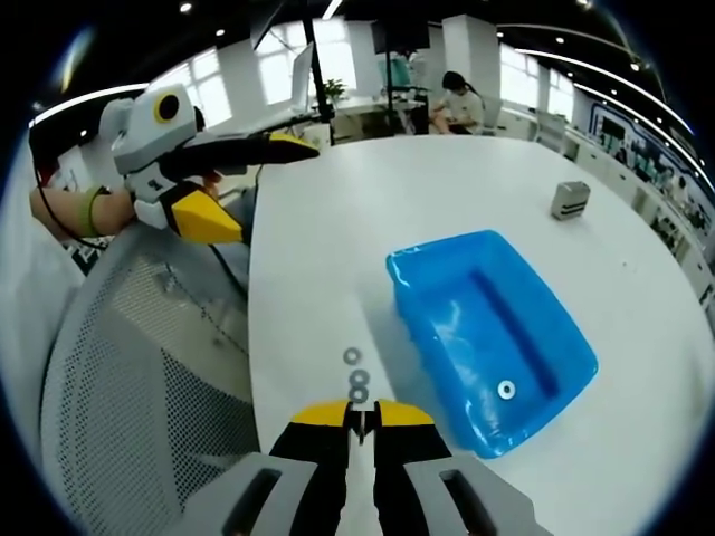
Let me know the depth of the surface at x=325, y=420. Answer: Roughly 8.1 centimeters from the viewpoint.
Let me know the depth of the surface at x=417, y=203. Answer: Roughly 33.8 centimeters from the viewpoint.
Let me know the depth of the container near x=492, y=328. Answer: Roughly 18.9 centimeters from the viewpoint.
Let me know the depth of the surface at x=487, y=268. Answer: Roughly 21.6 centimeters from the viewpoint.
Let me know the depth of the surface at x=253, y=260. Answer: Roughly 28.7 centimeters from the viewpoint.
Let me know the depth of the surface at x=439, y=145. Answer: Roughly 55.2 centimeters from the viewpoint.
